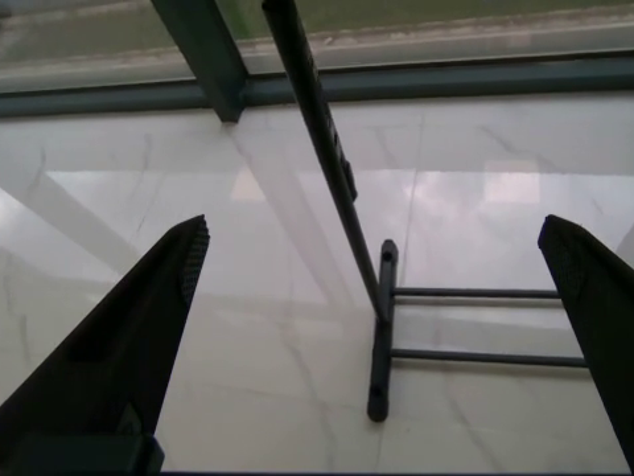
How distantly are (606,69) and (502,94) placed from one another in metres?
0.259

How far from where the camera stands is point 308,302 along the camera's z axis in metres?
1.032

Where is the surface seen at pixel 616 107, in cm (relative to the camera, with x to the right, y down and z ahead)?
(80.4, -35.0, 111.7)

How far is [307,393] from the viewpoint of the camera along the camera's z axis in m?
0.917

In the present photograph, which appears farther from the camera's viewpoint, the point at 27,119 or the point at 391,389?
the point at 27,119

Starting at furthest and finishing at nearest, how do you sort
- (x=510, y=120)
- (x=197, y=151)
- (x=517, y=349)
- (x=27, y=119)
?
(x=27, y=119) > (x=197, y=151) > (x=510, y=120) > (x=517, y=349)

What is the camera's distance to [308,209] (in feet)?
3.865

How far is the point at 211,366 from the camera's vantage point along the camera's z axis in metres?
0.998

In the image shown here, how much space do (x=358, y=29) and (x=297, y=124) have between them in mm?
329

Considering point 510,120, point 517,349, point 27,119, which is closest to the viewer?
point 517,349

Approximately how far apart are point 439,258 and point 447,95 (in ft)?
1.732

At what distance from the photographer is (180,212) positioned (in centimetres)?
127.1

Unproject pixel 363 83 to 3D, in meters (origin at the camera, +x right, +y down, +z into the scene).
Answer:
(0.139, -0.454, 1.266)

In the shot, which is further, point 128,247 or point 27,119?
point 27,119

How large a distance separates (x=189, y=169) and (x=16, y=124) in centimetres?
84.2

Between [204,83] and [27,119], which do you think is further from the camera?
[27,119]

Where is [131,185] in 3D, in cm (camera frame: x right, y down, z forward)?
(-57.8, -16.4, 137.3)

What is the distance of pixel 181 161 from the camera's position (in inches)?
54.49

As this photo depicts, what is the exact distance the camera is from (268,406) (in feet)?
3.018

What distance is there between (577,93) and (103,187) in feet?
4.740

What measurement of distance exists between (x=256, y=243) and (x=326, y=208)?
0.209 meters

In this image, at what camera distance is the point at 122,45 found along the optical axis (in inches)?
53.42

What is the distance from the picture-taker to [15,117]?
1654 millimetres
